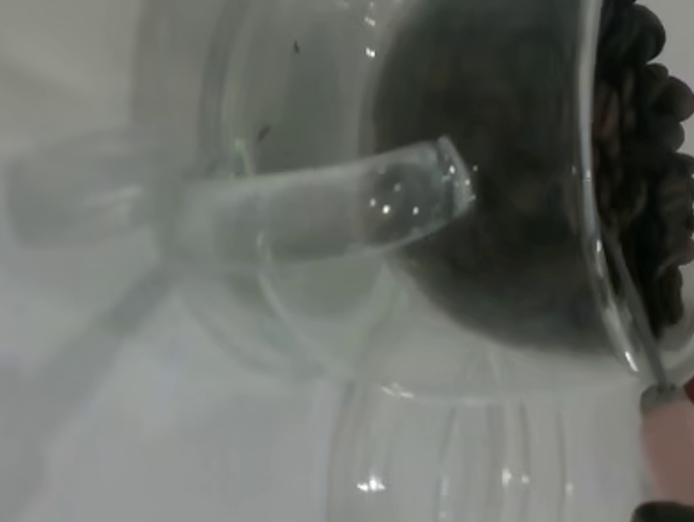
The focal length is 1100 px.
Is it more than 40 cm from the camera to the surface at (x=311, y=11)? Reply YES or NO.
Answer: NO
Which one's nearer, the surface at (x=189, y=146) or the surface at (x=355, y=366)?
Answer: Should be the surface at (x=189, y=146).
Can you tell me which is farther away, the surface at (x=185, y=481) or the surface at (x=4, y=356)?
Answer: The surface at (x=185, y=481) lies farther out.
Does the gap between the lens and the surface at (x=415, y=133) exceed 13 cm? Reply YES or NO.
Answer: YES
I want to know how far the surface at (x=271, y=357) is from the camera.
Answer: Looks like 23.5 cm.
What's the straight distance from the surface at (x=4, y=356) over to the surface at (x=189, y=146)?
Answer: Just about 5.8 cm.
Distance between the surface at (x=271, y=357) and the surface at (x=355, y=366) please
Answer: It comes to 3.2 cm.
